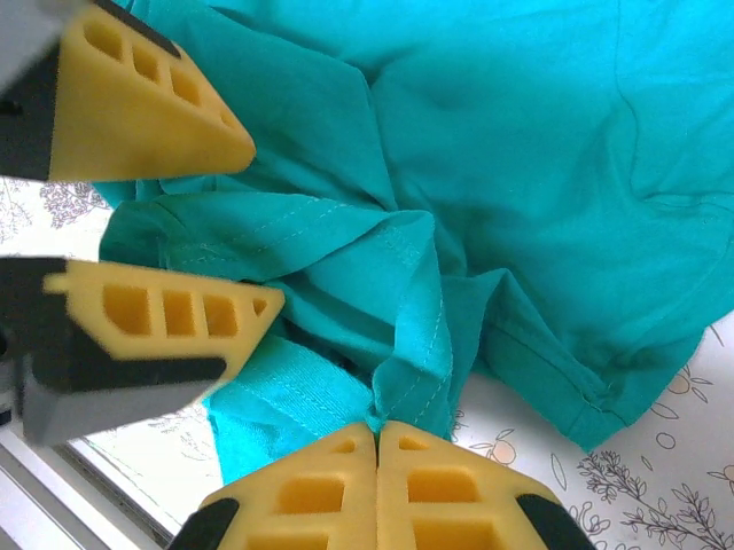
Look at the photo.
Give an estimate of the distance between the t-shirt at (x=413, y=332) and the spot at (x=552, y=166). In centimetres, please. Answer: 13.1
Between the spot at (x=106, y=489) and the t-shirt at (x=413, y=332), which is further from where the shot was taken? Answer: spot at (x=106, y=489)
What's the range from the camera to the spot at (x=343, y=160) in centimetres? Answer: 18.4
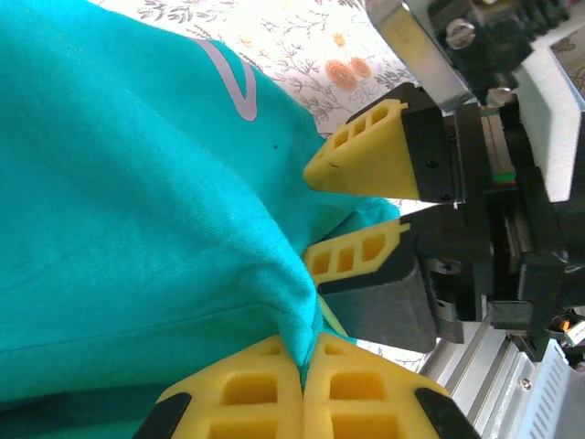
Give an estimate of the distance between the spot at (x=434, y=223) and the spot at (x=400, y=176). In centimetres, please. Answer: 7.5
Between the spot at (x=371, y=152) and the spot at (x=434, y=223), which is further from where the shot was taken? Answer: spot at (x=371, y=152)
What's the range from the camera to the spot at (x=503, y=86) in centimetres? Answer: 8.8
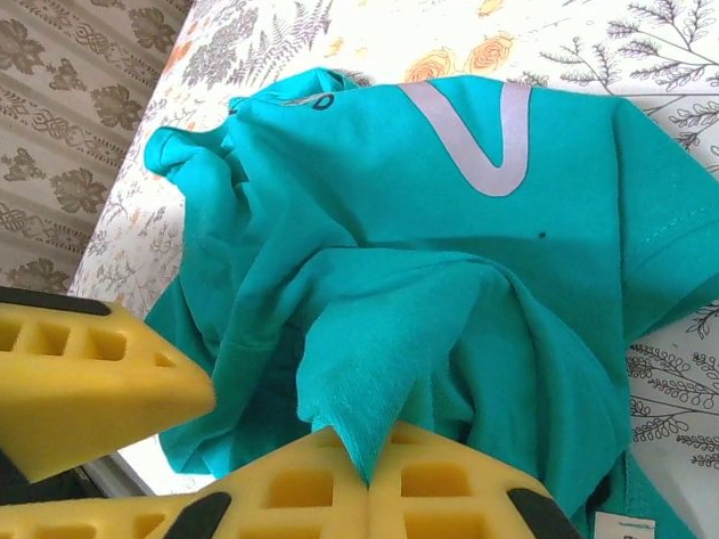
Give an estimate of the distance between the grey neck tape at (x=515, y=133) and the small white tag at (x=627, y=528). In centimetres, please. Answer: 13.8
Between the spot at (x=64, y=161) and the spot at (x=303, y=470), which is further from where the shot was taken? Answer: spot at (x=64, y=161)
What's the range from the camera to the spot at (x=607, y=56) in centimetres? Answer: 20.0
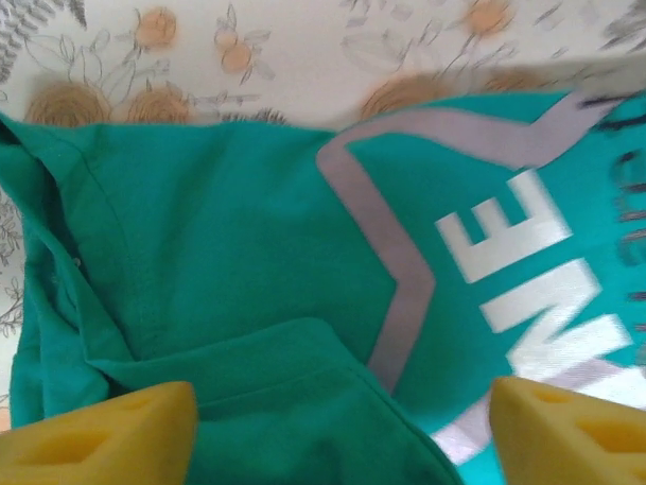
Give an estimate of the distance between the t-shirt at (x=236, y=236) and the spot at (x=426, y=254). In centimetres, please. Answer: 6.3
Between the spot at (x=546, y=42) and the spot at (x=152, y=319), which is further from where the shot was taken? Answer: spot at (x=546, y=42)
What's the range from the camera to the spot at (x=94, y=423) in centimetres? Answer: 7.3
